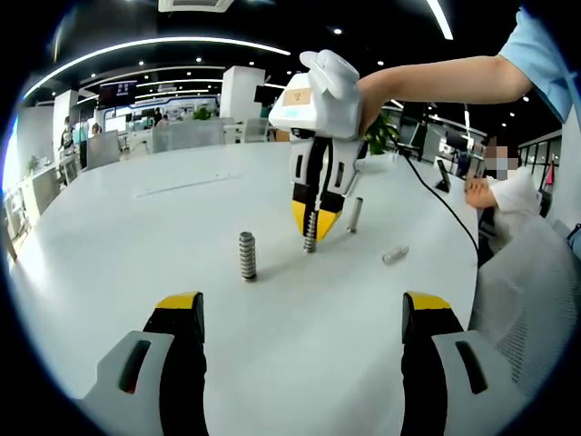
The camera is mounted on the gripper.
### does the surface at 358,132 exceed 270mm in distance from the camera
[A] Yes
[B] No
B

### How far away from the viewer does the surface at 358,294 sit?
[A] 315mm
[B] 192mm
[C] 516mm
B

### For this image, determine the depth of the surface at 302,216.
[A] 952mm
[B] 475mm
[C] 1907mm
[D] 237mm
D

### How far from the camera would you say the surface at 307,252 is?
[A] 551mm
[B] 53mm
[C] 115mm
[D] 252mm
D

